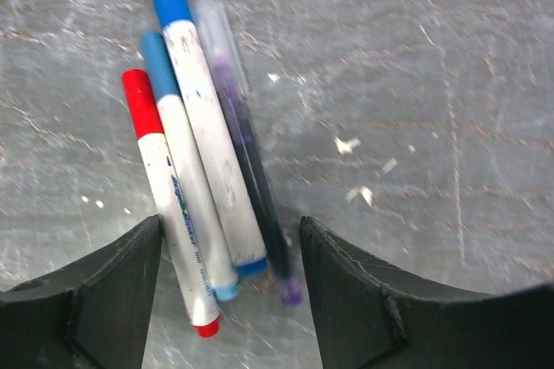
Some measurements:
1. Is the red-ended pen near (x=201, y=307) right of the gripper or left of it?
left
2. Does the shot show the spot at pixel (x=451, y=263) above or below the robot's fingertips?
Below
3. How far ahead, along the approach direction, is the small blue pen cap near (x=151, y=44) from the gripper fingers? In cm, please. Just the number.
6.0
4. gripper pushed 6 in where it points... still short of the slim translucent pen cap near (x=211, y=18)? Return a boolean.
False
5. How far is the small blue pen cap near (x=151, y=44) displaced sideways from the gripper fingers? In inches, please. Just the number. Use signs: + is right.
-1.4
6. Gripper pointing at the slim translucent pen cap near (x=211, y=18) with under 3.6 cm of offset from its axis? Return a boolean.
False
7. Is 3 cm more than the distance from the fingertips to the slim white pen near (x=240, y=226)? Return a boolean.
True
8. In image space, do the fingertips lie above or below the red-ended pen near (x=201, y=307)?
Above
